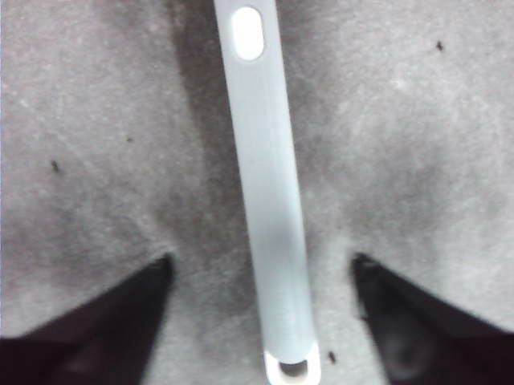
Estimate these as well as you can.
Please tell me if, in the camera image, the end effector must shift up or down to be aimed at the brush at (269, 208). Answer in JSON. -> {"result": "up"}
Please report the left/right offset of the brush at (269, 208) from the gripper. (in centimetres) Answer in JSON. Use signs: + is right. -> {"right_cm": 0.2}
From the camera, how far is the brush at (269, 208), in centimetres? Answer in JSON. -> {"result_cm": 11.9}
